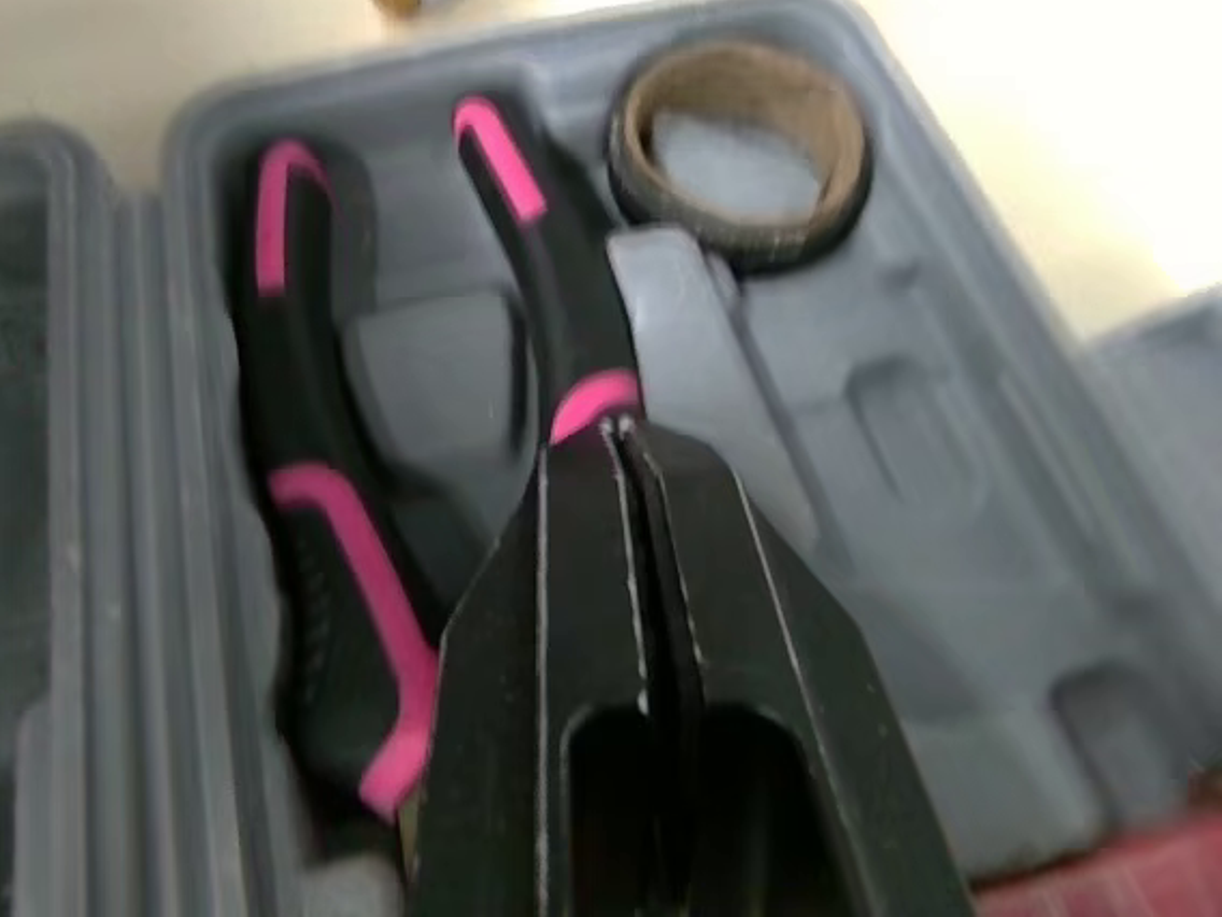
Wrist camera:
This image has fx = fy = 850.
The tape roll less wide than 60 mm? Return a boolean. True
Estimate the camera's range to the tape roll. About 137 mm.
